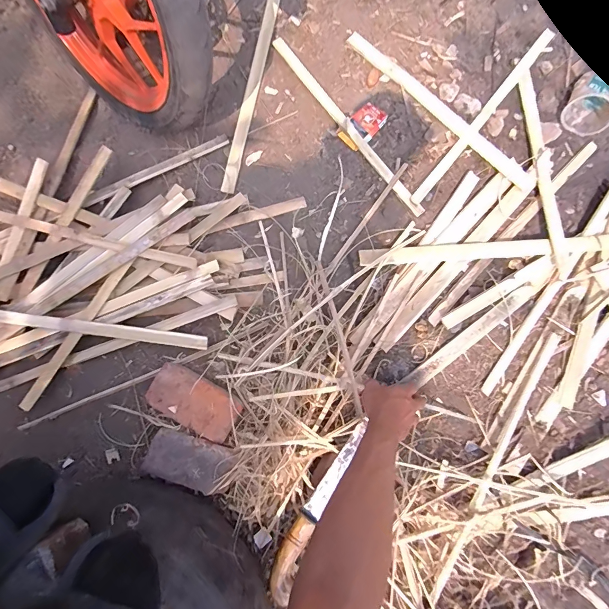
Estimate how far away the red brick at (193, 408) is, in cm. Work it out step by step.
Endpoints: (153, 379), (233, 425)
Physical size ≈ 17.5 cm
Apparent size = √((233 − 153)² + (425 − 379)²) = 92 px
Focal length ≈ 360 px
Depth = focal length × physical size / apparent size = 360 × 17.5 / 92 = 68.5 cm
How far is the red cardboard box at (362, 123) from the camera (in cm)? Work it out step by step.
Endpoints: (378, 108), (345, 144)
Physical size ≈ 10.7 cm
Apparent size = √((378 − 345)² + (144 − 108)²) = 49 px
Depth = focal length × physical size / apparent size = 360 × 10.7 / 49 = 78.6 cm
